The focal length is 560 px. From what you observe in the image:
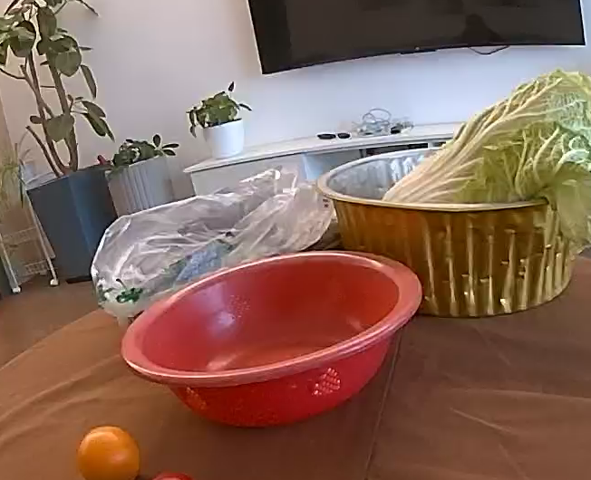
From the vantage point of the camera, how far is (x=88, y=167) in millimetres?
2650

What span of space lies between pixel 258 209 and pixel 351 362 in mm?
216

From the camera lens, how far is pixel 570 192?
34.1 centimetres

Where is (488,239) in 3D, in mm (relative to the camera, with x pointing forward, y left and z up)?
(387, -137, 5)

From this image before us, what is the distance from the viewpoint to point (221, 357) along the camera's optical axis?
408 millimetres

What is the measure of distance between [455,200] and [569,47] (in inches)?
79.17

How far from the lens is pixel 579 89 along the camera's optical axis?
0.360 m

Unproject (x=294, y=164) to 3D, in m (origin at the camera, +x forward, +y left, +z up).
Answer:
(2.251, 0.008, 0.311)

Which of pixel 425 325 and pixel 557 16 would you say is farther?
pixel 557 16

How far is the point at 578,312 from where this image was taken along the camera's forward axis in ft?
1.285

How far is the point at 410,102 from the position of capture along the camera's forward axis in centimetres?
230.4

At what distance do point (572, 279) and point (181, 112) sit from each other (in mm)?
2356

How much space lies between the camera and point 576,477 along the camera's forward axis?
8.83 inches

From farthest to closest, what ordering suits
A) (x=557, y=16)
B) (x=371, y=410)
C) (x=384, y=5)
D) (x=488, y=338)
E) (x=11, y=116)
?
(x=11, y=116), (x=384, y=5), (x=557, y=16), (x=488, y=338), (x=371, y=410)

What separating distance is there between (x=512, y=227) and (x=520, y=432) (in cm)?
16.1

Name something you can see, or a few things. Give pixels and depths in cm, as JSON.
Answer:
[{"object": "gold basket", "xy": [455, 260], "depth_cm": 39.9}, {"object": "empty red bowl", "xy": [272, 331], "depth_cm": 42.7}]

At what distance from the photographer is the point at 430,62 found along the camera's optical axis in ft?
7.292

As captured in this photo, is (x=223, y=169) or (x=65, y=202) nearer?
(x=223, y=169)
